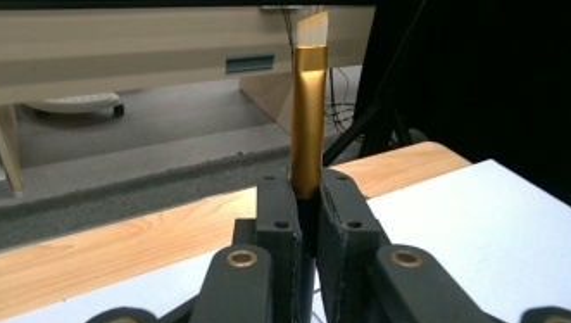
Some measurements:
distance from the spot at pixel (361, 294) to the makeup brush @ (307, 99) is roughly 0.05m
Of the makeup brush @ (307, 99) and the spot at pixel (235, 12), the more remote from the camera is the spot at pixel (235, 12).
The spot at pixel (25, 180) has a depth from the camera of 1.28m.
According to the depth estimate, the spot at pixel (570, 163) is 1.13m from the camera.
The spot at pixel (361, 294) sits 0.08m from the camera.
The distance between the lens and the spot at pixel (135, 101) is 1.87m.
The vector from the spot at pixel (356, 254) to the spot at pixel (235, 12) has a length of 1.39m.
